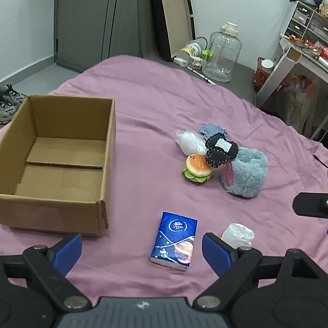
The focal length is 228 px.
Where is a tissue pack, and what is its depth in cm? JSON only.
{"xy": [174, 241], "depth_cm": 28.5}
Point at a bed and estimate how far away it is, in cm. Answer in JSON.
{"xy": [144, 106], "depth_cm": 49.8}
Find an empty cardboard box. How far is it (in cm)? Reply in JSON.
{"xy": [53, 161], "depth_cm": 36.3}
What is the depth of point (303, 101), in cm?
74.1
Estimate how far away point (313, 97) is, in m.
0.708
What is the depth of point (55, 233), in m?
0.295
